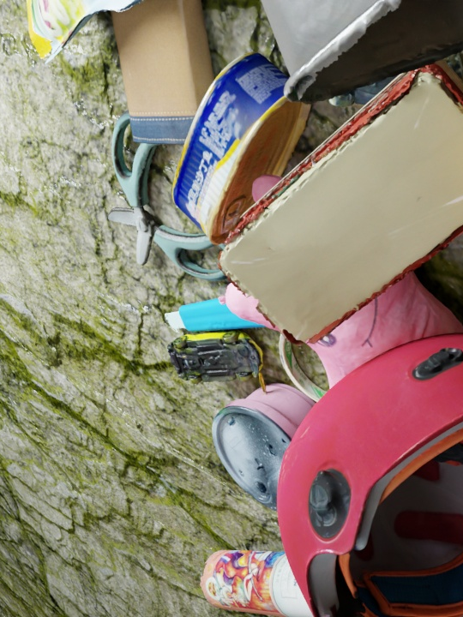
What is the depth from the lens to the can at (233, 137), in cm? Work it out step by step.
Opposite edges: (288, 77), (177, 207)
True span across the view ≈ 12.5 cm
Span in the image = √((288 - 177)² + (207 - 77)²) = 171 px
Focal length ≈ 790 px
Distance from the camera = focal length · true span / span in the image = 790 · 12.5 / 171 = 57.7 cm
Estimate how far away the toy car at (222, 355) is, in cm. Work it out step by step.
Opposite edges: (168, 353), (262, 359)
True span across the view ≈ 9.1 cm
Span in the image = √((262 - 168)² + (359 - 353)²) = 94 px
Distance from the camera = focal length · true span / span in the image = 790 · 9.1 / 94 = 76.5 cm
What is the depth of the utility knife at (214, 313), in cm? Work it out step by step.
Opposite edges: (164, 314), (264, 326)
True span across the view ≈ 9.3 cm
Span in the image = √((264 - 164)² + (326 - 314)²) = 101 px
Distance from the camera = focal length · true span / span in the image = 790 · 9.3 / 101 = 72.7 cm
